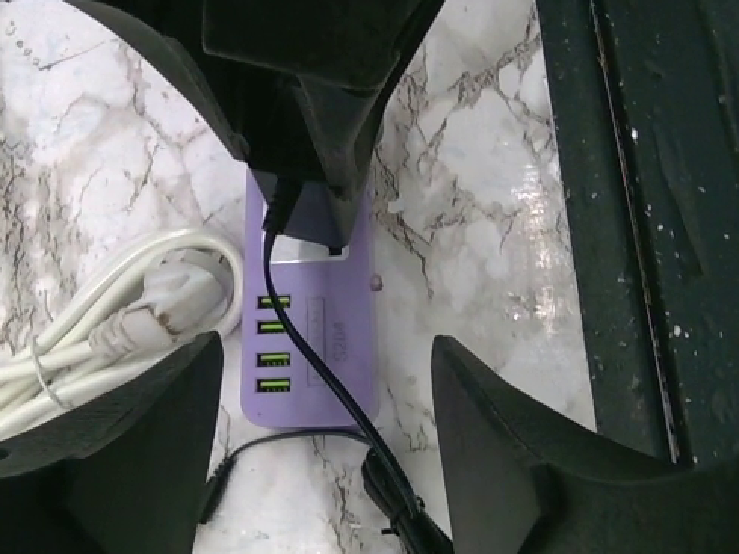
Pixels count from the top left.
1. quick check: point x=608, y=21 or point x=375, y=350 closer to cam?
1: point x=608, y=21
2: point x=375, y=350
2: point x=375, y=350
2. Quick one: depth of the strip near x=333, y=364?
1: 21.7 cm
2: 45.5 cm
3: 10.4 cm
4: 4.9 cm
1: 21.7 cm
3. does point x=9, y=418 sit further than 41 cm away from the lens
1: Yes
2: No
2: No
